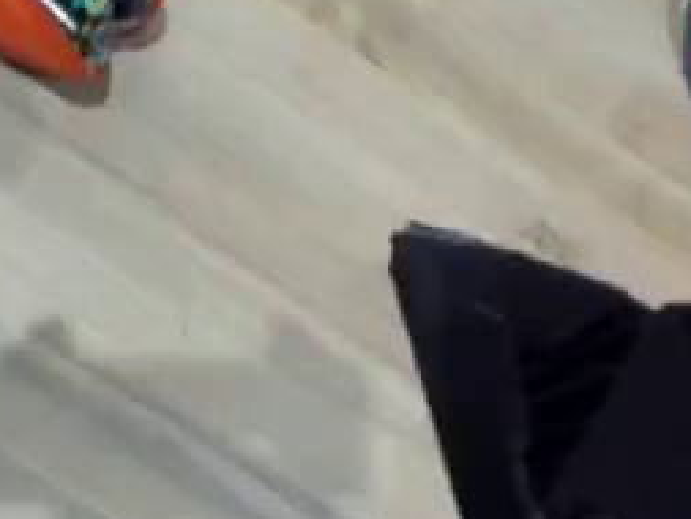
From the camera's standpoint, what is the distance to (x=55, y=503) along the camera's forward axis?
495 mm

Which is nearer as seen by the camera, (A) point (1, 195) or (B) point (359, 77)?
(A) point (1, 195)

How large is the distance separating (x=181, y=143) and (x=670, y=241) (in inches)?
11.27

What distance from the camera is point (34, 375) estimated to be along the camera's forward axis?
0.494m

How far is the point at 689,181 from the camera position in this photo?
2.034 ft

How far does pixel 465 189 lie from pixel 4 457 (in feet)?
0.941

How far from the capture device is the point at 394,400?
55.5 cm

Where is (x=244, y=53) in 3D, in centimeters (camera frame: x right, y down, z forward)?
(-5.5, -11.3, 53.8)

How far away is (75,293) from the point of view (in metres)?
0.503

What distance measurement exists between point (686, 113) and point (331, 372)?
0.860 feet

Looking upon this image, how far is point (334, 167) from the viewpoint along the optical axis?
551mm

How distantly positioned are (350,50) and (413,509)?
25.0 cm

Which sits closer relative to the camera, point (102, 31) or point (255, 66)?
point (102, 31)

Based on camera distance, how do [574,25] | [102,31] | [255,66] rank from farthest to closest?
[574,25]
[255,66]
[102,31]

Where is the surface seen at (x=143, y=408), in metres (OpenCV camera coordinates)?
(-0.104, 0.077, 0.511)

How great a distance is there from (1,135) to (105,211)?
0.067m

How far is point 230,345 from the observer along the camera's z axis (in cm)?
52.8

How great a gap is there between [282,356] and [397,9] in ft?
0.672

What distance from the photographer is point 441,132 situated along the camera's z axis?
22.55 inches

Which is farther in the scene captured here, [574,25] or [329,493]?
[574,25]

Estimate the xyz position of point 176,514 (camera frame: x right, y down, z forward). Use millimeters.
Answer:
(-87, 130, 514)

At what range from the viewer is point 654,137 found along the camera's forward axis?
2.016ft

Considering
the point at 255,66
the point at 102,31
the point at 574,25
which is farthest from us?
the point at 574,25
